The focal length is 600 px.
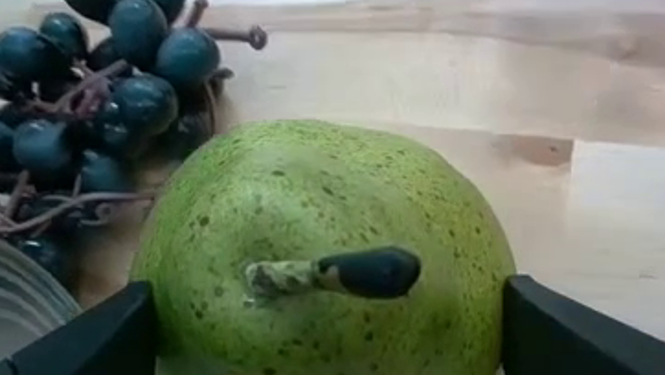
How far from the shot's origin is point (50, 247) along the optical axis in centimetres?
17.5

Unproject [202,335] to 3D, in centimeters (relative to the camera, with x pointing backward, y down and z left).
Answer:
(-9.1, 2.3, 2.0)

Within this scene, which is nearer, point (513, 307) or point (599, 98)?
point (513, 307)

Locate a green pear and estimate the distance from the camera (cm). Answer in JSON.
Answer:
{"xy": [324, 298], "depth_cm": 8.6}

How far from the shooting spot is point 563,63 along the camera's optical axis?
0.188 m

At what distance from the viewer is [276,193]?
3.61 inches

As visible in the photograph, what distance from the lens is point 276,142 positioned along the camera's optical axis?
0.337 ft

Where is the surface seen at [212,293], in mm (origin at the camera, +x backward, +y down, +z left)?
(-90, 16, 19)

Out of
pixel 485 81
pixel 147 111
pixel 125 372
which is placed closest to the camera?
pixel 125 372

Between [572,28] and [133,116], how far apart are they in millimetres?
136

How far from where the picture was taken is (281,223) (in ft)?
0.293

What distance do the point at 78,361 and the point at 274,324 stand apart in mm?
28

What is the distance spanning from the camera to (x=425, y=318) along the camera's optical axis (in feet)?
0.300

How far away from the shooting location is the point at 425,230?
0.316ft

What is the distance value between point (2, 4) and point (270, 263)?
0.242 metres

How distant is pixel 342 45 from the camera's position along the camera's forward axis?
0.685 ft

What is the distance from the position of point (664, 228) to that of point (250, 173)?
0.121 meters

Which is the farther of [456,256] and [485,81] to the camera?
[485,81]
